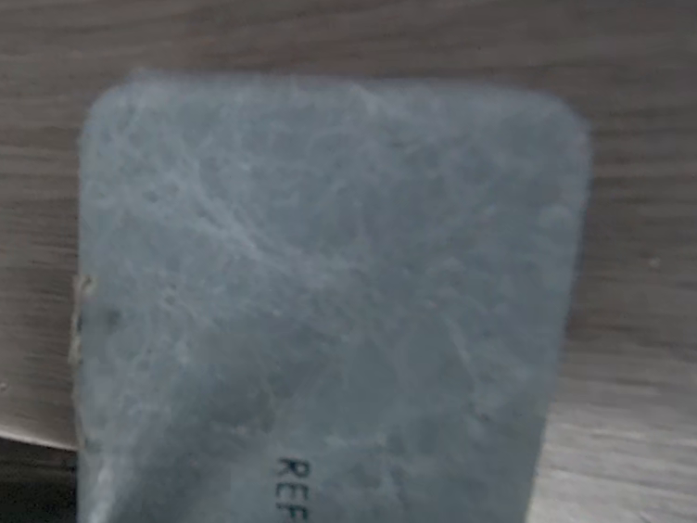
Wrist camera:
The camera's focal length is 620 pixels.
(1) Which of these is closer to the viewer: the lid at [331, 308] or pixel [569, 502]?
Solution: The lid at [331, 308].
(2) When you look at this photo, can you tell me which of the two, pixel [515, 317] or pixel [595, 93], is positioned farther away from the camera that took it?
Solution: Pixel [595, 93].
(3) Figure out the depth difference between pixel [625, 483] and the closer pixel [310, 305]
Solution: 4.5 cm.
